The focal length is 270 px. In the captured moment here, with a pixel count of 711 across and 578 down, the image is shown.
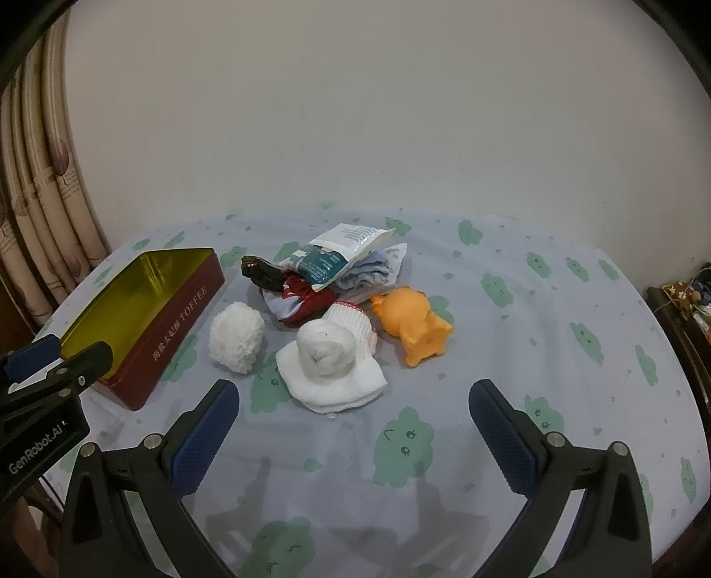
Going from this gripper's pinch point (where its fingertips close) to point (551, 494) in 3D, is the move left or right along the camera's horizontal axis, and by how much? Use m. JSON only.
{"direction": "right", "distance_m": 0.047}

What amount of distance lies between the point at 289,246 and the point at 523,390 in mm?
375

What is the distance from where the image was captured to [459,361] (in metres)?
0.239

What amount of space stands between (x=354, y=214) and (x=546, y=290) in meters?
0.341

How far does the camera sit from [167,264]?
0.368m

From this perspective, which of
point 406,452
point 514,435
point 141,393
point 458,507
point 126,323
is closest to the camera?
point 514,435

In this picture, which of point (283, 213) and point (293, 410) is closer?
point (293, 410)

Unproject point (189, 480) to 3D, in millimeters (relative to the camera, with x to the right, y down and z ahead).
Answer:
(-49, 53, 58)

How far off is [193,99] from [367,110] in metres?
0.355

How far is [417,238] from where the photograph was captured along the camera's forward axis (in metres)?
0.407

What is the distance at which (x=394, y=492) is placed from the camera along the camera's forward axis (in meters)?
0.156

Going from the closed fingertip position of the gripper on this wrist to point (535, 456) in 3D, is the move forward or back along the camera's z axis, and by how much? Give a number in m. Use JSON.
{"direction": "back", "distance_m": 0.074}

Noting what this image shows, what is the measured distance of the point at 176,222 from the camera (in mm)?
565

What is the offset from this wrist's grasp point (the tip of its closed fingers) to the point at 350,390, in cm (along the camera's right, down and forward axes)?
(-0.3, 3.0, 7.1)

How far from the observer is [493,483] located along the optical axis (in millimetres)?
149

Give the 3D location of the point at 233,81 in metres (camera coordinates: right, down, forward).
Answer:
(-0.221, -0.405, 0.347)

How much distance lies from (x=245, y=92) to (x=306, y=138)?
15.5cm

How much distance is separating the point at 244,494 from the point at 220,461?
35 mm

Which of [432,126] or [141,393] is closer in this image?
[141,393]

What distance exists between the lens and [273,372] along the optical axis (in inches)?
9.46

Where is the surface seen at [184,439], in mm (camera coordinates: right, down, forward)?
(-50, 41, 63)

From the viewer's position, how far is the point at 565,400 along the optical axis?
18.8 centimetres

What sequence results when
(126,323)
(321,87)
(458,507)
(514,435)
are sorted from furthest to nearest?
(321,87)
(126,323)
(458,507)
(514,435)

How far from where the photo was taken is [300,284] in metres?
0.293

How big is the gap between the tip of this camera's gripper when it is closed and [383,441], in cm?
9.2

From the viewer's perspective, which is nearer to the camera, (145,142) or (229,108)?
(229,108)

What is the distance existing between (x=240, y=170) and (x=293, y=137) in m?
0.133
